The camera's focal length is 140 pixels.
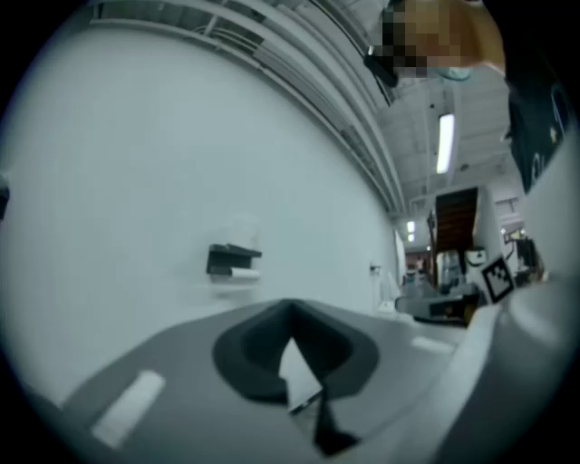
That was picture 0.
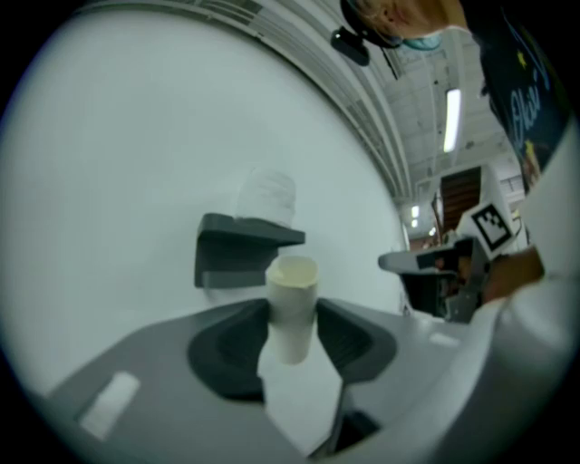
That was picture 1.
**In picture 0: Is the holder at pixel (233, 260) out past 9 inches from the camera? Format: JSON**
{"answer": true}

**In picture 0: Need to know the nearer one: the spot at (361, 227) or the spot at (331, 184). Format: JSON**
{"answer": "spot at (331, 184)"}

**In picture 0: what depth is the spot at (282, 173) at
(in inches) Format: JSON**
{"answer_in": 29.1}

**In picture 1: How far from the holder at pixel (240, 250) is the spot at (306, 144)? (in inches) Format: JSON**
{"answer_in": 19.3}

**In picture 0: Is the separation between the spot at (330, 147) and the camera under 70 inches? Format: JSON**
{"answer": true}

